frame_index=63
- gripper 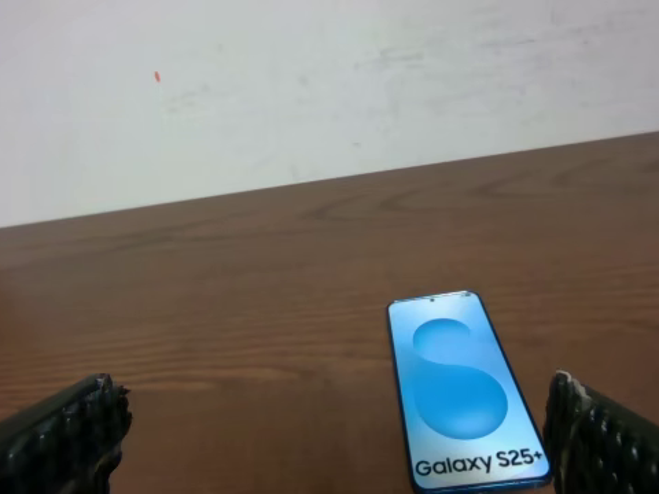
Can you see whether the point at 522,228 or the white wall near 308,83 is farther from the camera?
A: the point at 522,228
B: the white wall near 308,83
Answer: B
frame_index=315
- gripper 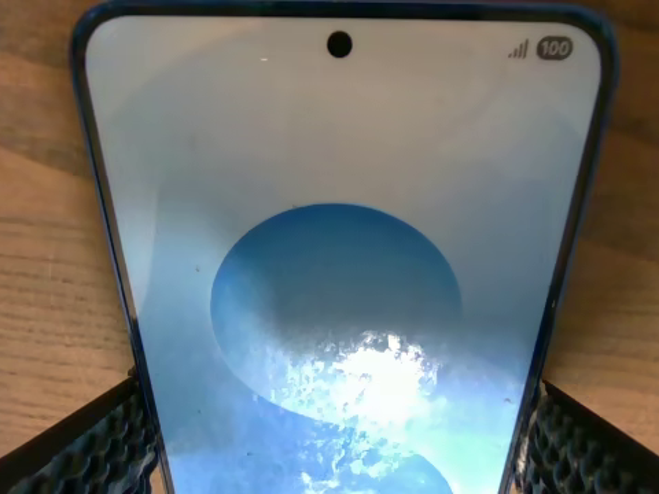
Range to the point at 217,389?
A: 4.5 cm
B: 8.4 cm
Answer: B
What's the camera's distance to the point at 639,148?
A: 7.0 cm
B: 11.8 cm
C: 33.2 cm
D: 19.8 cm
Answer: A
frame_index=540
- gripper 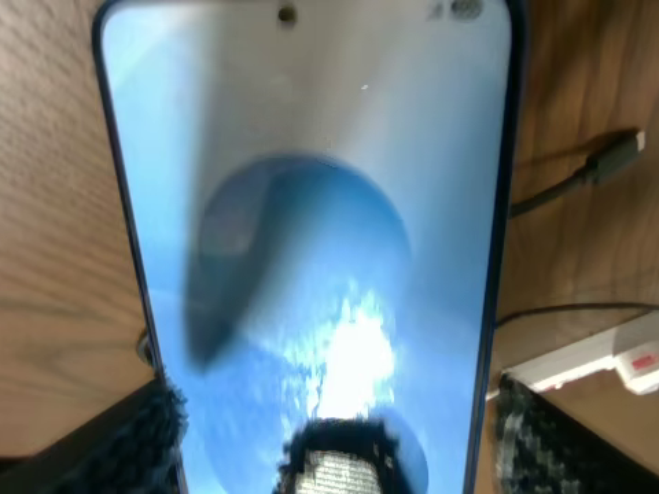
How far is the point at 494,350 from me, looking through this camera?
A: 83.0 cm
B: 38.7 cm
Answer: B
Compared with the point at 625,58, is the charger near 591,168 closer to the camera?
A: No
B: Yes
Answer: A
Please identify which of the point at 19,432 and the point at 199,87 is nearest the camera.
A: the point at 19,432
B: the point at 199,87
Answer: B
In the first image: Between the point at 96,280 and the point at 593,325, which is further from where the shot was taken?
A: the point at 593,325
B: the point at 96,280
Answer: B
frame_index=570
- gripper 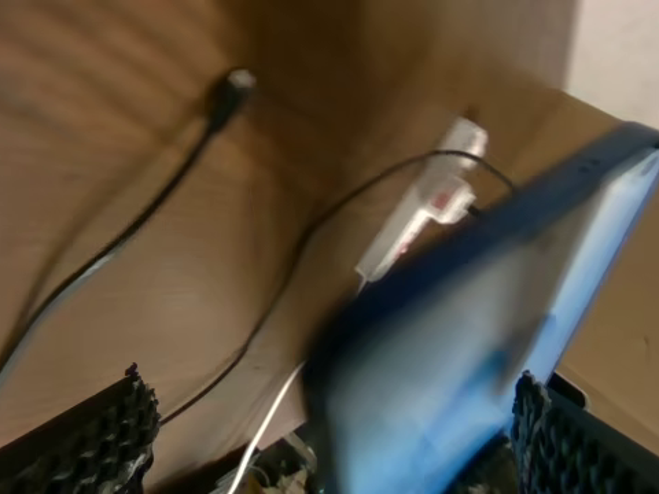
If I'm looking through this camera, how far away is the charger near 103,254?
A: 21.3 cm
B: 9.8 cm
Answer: A
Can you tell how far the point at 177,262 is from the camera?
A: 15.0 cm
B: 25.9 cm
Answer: B
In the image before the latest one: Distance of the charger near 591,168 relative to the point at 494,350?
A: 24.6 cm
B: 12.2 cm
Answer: A
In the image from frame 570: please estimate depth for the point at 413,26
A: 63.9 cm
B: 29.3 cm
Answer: B
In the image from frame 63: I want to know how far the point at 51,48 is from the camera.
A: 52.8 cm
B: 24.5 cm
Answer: A
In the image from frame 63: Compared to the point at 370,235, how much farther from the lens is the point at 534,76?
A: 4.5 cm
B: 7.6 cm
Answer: B
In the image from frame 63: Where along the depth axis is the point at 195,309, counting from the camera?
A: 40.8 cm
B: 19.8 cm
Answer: A
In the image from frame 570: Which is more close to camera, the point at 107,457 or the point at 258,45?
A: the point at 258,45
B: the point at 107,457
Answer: B
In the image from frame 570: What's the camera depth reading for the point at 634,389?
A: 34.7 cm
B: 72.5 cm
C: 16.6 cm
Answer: B
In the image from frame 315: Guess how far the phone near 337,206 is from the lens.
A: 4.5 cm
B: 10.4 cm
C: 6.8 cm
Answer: C
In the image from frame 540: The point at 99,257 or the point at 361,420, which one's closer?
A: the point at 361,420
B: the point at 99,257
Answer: A
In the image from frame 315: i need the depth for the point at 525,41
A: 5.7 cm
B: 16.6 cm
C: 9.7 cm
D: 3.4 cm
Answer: A
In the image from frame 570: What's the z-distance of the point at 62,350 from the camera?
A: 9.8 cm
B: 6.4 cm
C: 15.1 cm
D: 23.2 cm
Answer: D
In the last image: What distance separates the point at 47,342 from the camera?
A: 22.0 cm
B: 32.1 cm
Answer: A
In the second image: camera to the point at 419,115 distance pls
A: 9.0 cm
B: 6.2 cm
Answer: B
